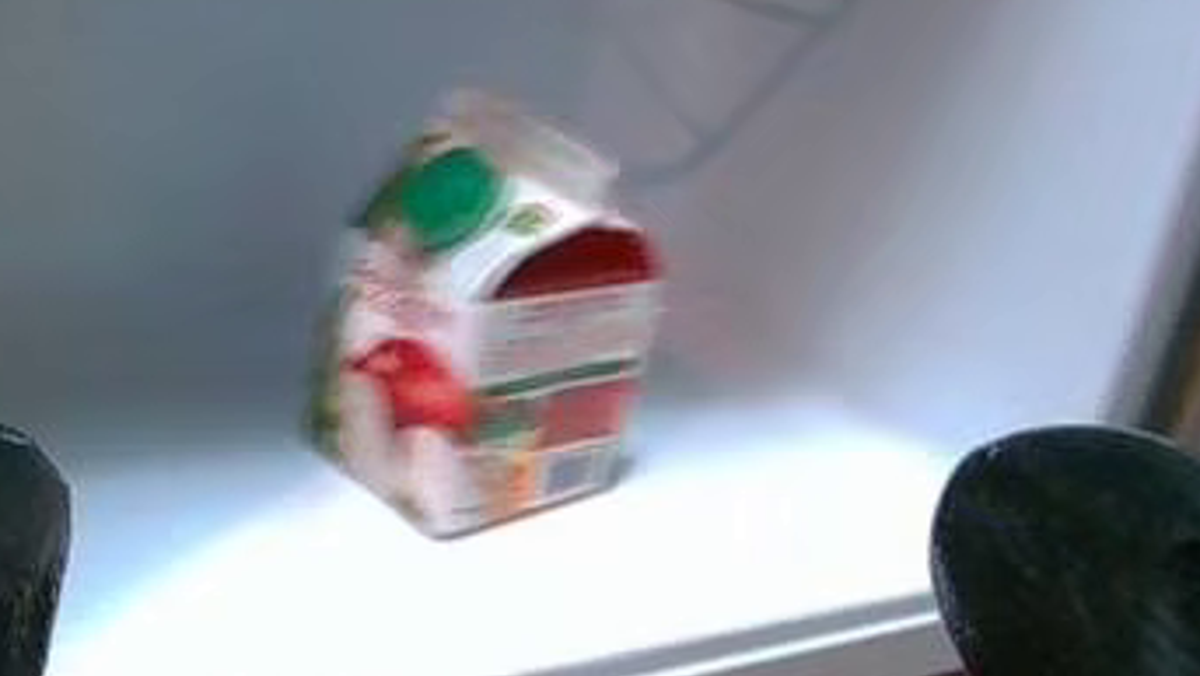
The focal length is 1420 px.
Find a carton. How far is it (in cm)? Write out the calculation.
Position in the image: (484, 334)
Endpoints: (434, 530), (541, 123)
Size in the image = √((541 - 434)² + (530 - 123)²) = 421 px
Physical size ≈ 11.5 cm
Depth = focal length × physical size / size in the image = 1420 × 11.5 / 421 = 38.8 cm
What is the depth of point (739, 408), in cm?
48.3
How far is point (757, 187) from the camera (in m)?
0.518
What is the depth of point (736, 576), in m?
0.391
